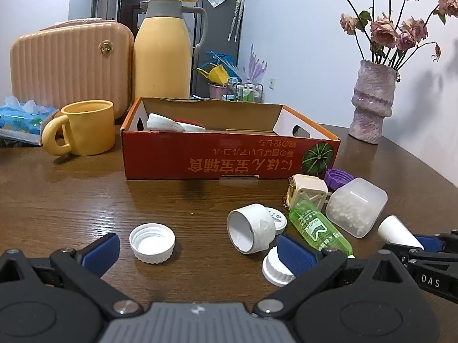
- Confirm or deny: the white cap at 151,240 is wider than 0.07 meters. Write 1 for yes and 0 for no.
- 0
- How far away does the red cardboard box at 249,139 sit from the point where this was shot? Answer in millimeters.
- 320 millimeters, roughly.
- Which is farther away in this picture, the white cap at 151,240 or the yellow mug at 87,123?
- The yellow mug is farther.
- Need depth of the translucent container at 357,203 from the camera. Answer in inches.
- About 9.7 inches.
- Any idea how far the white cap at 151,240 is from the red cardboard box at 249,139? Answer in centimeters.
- Best guess: 18.5 centimeters.
